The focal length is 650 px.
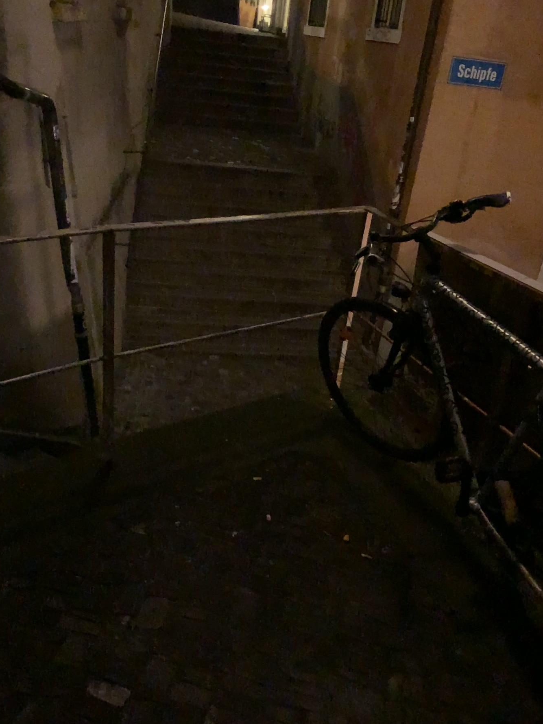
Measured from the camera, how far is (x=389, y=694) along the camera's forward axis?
167cm

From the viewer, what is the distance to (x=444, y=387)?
2283 mm

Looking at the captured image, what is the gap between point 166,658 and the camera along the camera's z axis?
1.69 meters

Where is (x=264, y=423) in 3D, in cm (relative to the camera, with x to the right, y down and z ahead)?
(-3, 26, 276)

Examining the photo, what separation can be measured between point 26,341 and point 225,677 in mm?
2644

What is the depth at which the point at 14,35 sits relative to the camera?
313cm

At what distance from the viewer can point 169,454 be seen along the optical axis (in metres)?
2.50

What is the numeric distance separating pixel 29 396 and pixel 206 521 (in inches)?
93.3

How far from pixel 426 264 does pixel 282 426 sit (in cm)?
91

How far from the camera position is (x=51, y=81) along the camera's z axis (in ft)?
12.5

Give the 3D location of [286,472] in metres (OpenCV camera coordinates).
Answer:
(0.06, 0.42, 2.48)

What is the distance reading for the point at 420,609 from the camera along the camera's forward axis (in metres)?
1.93

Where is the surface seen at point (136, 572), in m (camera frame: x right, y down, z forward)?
(-0.40, 0.63, 1.94)

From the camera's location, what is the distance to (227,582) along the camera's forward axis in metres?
1.94

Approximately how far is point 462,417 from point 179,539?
1060 mm

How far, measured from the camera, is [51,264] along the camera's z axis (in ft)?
12.9

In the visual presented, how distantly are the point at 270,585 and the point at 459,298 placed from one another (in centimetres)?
113

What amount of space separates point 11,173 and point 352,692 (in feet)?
9.57
